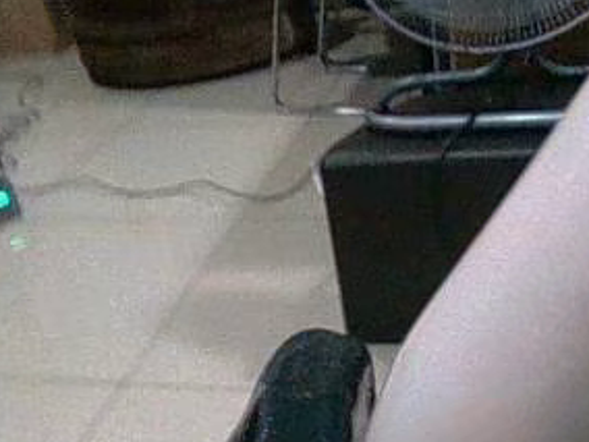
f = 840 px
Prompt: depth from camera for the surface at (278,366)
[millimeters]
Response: I'd say 74mm.

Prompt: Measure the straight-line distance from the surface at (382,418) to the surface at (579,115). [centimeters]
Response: 2.6cm

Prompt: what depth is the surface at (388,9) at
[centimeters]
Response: I'd say 105.2cm.

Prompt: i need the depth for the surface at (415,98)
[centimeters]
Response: Approximately 113.8cm.

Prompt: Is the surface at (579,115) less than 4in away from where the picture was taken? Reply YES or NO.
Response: YES

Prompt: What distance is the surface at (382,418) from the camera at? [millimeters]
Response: Roughly 62mm.

